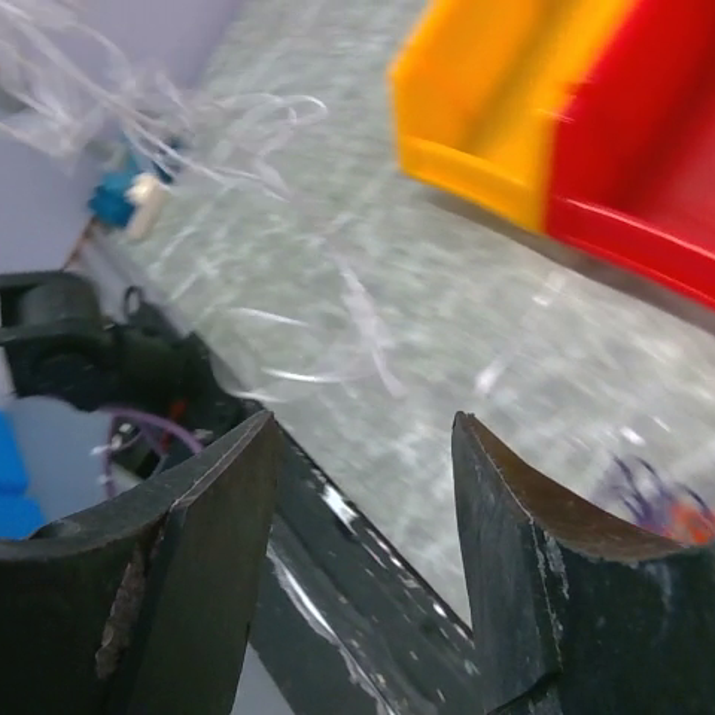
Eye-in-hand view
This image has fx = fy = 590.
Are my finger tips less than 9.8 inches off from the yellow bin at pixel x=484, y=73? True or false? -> False
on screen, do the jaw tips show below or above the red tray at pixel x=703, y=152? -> Below
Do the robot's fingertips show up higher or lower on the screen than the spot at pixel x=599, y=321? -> Lower
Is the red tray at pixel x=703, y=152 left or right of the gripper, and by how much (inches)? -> 6.8 inches right
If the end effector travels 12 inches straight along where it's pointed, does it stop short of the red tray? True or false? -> False
